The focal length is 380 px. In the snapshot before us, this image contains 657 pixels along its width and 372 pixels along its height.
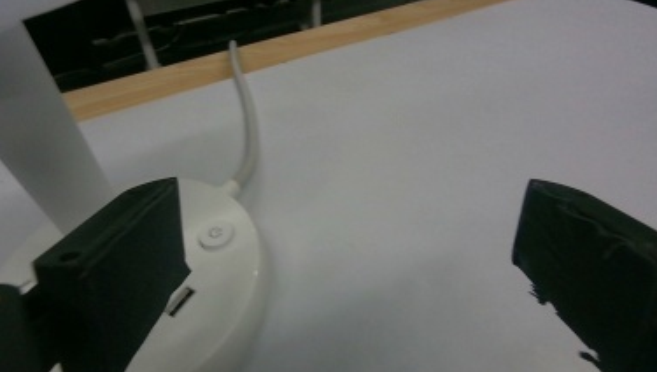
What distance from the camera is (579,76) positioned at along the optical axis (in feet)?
1.060

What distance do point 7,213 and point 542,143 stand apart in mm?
344

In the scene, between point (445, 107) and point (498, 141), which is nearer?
point (498, 141)

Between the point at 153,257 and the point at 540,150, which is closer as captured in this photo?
the point at 153,257

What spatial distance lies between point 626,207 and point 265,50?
12.72 inches

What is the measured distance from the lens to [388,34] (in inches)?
16.18

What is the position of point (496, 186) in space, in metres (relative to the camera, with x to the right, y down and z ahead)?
(0.102, 0.001, 0.234)

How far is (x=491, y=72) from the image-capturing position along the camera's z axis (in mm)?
329

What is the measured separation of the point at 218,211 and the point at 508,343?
0.143 metres

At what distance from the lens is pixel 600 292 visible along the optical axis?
71 mm

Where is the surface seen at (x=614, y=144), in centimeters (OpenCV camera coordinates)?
(19.1, -2.8, 26.0)

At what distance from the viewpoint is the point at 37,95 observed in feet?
0.321

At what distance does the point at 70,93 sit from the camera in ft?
1.137

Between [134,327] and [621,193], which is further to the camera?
[621,193]

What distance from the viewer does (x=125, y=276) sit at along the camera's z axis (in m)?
0.070

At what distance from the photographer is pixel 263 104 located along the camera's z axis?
29.9 cm

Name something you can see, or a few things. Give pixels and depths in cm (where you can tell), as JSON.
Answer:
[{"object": "small power button", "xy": [214, 234], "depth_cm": 16.9}, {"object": "white cord", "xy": [249, 127]}, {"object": "lamp", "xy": [216, 283], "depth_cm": 15.4}]

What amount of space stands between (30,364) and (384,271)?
0.161 m
